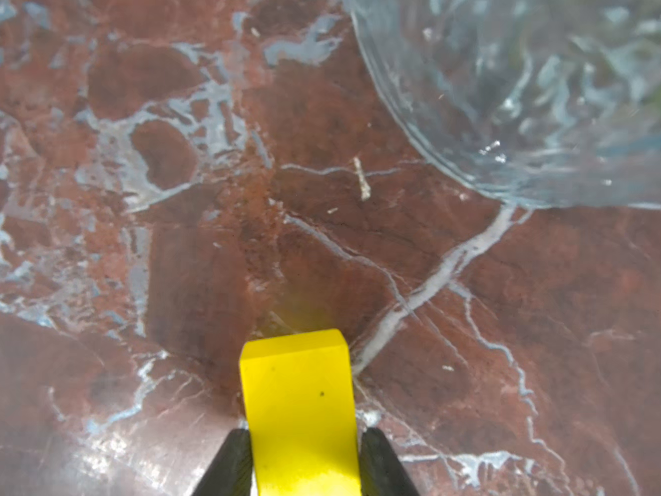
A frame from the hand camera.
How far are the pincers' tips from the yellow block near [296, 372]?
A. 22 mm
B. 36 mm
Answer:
A
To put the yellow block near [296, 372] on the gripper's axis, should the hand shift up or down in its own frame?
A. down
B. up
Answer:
B
